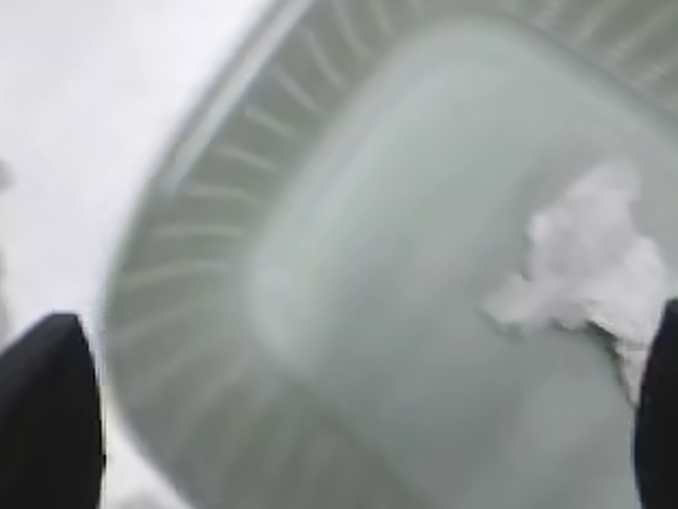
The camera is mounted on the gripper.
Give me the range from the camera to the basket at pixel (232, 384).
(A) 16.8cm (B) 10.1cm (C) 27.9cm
(C)
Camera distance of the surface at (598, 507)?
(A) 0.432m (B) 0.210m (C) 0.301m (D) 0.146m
(C)
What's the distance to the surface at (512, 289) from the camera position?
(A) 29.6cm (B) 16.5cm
(A)
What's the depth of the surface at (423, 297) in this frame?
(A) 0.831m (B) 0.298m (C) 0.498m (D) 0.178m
(B)
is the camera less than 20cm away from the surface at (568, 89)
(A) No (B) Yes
(A)
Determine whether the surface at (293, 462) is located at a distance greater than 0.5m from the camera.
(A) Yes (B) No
(B)
